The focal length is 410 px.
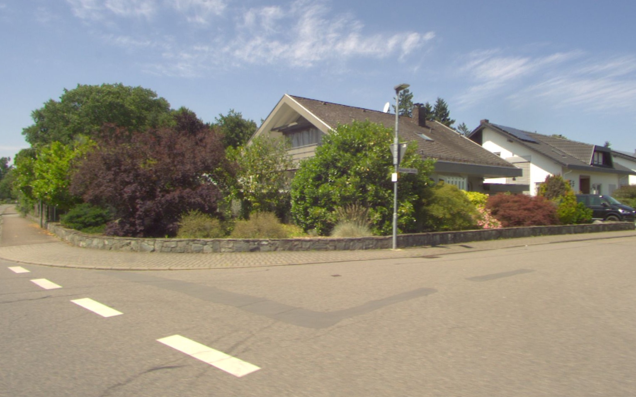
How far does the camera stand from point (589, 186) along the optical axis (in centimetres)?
3495

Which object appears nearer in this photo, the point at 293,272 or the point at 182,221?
the point at 293,272

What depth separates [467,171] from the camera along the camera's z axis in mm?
22617

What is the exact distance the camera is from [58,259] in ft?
38.6

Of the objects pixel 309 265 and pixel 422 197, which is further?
pixel 422 197

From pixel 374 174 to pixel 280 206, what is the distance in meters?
6.61

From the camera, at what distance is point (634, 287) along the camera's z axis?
708cm

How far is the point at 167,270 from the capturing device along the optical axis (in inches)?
398

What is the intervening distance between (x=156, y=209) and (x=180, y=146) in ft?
14.2

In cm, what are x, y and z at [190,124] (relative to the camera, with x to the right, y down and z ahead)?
(-1610, -901, 5206)

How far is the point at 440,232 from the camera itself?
15447 millimetres

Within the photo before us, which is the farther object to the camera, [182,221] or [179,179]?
[179,179]

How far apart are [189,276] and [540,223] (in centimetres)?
1579

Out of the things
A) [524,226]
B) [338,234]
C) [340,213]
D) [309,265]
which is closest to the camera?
[309,265]

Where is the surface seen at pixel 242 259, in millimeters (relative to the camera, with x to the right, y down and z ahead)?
(-2067, 1617, 11250)

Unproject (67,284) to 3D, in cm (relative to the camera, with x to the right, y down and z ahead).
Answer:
(-474, 157, 792)

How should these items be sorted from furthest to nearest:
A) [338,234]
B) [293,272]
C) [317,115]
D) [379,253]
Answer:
1. [317,115]
2. [338,234]
3. [379,253]
4. [293,272]

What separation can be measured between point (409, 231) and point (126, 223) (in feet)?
34.1

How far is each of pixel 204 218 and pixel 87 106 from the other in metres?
76.8

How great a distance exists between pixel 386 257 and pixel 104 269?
7.45m

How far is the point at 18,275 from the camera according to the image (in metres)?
9.09

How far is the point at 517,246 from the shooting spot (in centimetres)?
1433

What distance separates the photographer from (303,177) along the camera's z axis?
17.0m
